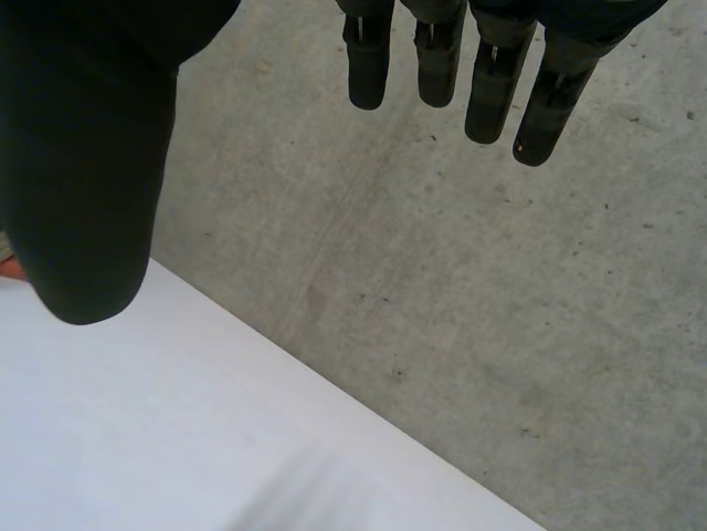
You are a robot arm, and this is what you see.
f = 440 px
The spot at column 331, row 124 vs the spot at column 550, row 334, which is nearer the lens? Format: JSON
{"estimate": "spot at column 550, row 334"}
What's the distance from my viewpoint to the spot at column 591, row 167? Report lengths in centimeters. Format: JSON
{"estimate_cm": 60.6}
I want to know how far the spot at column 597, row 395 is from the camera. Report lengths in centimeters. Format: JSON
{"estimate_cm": 61.0}
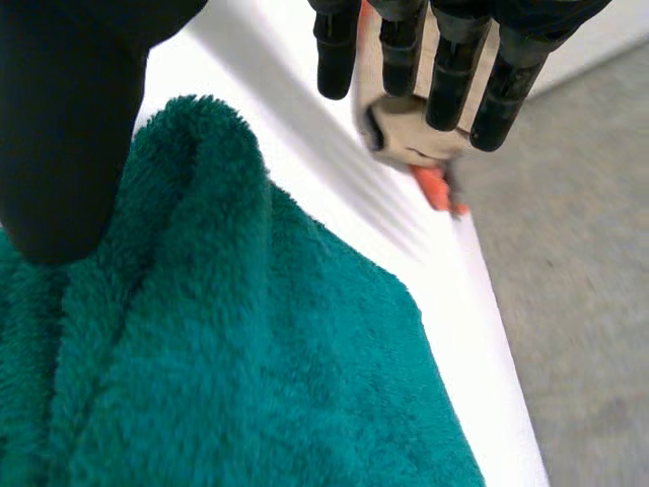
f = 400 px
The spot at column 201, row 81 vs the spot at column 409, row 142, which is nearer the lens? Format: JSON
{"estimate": "spot at column 201, row 81"}
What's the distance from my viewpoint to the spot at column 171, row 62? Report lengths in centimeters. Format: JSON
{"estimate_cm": 22.1}
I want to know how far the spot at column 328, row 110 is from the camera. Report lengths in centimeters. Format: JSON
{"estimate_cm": 37.6}
